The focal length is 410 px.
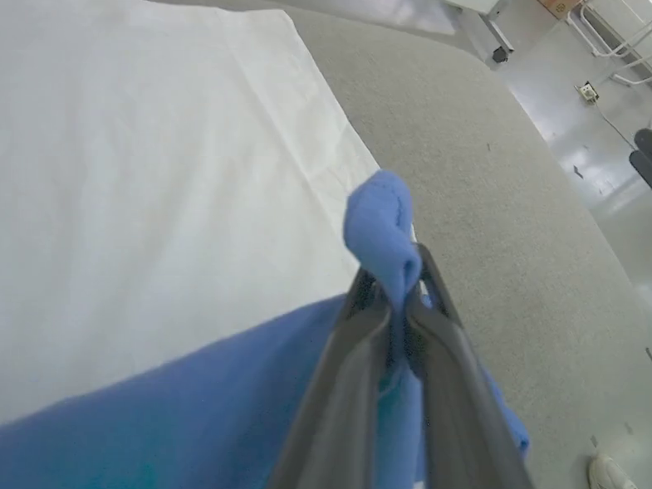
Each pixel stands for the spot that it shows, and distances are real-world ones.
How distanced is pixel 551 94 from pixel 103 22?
1888 millimetres

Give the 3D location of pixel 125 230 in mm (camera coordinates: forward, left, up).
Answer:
(219, 100, 7)

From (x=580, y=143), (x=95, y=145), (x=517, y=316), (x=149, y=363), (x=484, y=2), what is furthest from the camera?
(x=580, y=143)

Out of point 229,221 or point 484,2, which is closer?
point 229,221

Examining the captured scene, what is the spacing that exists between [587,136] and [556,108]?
0.202 m

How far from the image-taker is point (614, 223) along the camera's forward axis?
4.641 ft

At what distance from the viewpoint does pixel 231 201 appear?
25.4 cm

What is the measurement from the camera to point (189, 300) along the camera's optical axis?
0.715 feet

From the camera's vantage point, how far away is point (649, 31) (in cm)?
230.1

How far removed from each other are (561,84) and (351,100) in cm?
194.0

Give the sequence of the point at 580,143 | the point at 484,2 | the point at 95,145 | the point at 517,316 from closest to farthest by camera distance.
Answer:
the point at 95,145
the point at 517,316
the point at 484,2
the point at 580,143

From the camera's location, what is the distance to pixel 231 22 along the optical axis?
0.339 metres

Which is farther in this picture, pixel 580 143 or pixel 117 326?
pixel 580 143

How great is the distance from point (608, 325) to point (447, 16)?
1437 millimetres

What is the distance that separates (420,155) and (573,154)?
1.471 m

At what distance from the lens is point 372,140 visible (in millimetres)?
349

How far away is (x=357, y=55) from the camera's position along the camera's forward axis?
0.412 metres

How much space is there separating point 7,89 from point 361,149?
0.222 metres

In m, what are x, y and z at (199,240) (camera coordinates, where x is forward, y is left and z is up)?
(0.234, 0.068, 0.003)

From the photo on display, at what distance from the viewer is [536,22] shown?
6.858 ft

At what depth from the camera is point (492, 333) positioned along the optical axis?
1.041 feet

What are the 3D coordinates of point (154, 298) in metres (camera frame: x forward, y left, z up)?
(0.211, 0.082, -0.026)

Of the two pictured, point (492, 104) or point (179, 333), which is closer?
point (179, 333)
